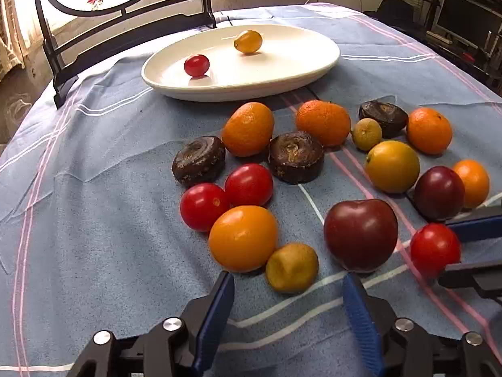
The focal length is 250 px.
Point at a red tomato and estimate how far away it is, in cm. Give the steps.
Location: (205, 202)
Edges: (185, 224), (219, 186)
Apparent size = sqrt((219 - 185)^2 + (224 - 186)^2) = 51 px
Physical size ≈ 2.9 cm
Distance = focal length * physical size / apparent size = 250 * 2.9 / 51 = 14.2 cm
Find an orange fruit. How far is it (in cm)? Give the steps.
Location: (242, 238)
Edges: (208, 238), (277, 238)
Apparent size = 277 - 208 = 69 px
Physical size ≈ 3.5 cm
Distance = focal length * physical size / apparent size = 250 * 3.5 / 69 = 12.7 cm
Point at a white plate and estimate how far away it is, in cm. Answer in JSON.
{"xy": [294, 56], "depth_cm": 29.6}
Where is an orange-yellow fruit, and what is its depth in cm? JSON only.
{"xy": [328, 122], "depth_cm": 17.5}
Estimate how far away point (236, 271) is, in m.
0.124
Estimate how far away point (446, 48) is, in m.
0.729
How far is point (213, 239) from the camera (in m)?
0.120
